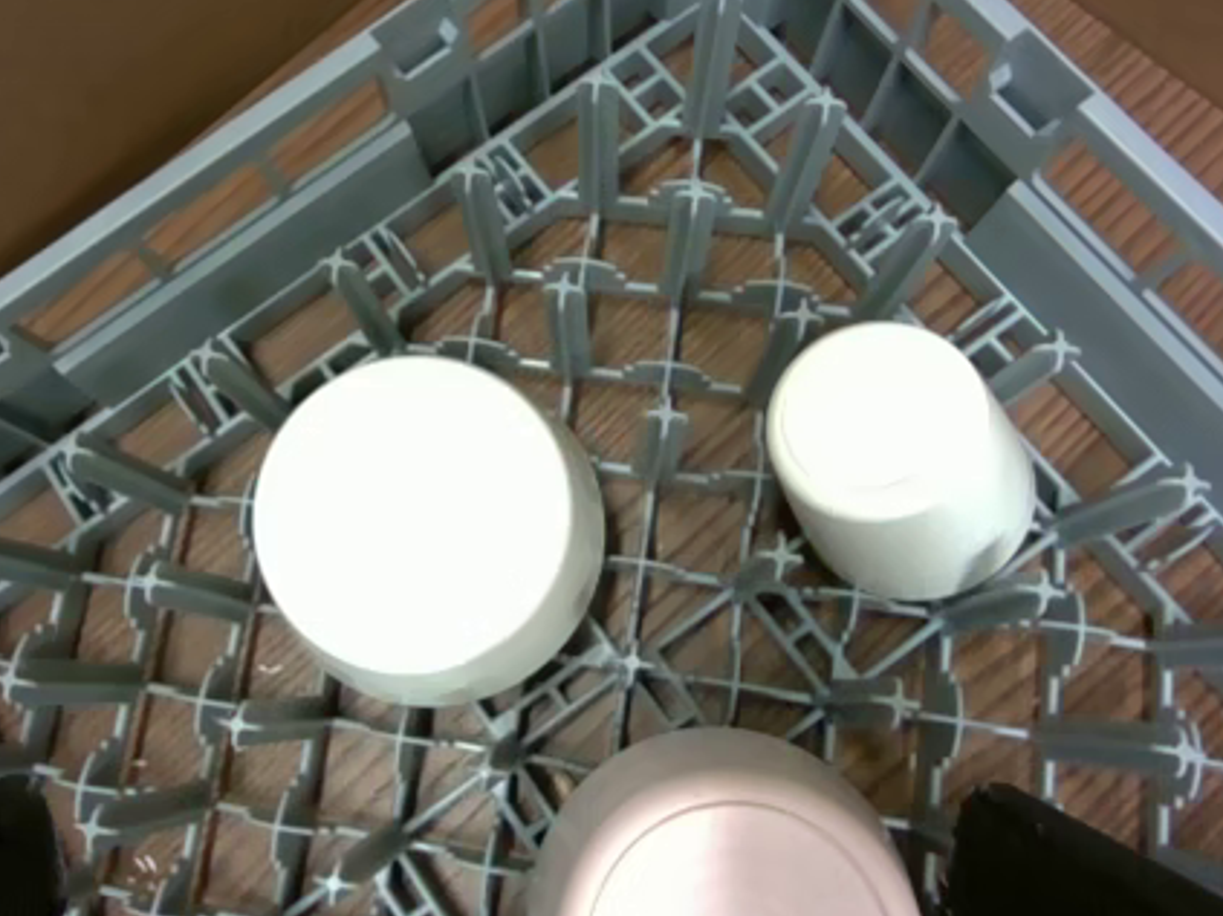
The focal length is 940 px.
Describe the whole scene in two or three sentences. A grey rack with a grid base and rows of upright prongs rests on a brown, wood-grained surface. Three pale, rounded objects sit in it: a wide white one on the left, a smaller white one on the right and a pinkish one at the bottom. Dark shapes, likely the gripper's fingers, show at the lower left and lower right edges.
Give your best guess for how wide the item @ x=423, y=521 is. 11.2 cm or so.
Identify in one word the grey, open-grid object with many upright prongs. Rack
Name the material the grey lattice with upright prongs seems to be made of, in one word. Plastic
